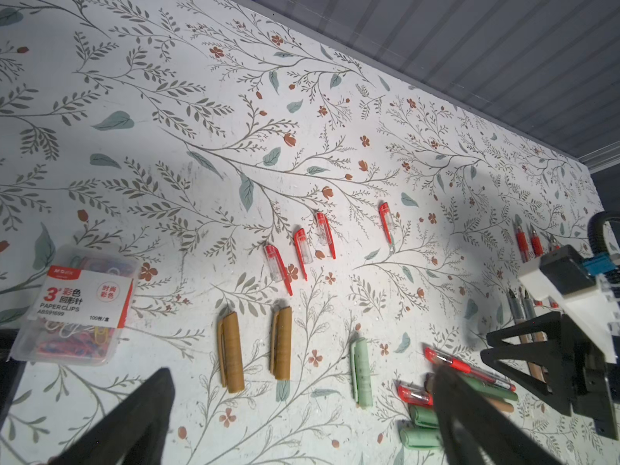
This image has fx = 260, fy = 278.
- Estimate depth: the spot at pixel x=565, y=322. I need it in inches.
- 11.1 in.
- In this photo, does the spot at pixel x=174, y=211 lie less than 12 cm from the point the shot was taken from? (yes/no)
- No.
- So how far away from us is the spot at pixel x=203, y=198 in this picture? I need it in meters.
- 0.246 m.
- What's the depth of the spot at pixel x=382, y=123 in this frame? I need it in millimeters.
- 396 mm.
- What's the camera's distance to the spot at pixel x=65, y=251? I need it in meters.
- 0.176 m.
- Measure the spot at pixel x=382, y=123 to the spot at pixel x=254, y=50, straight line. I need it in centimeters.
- 20.2 cm.
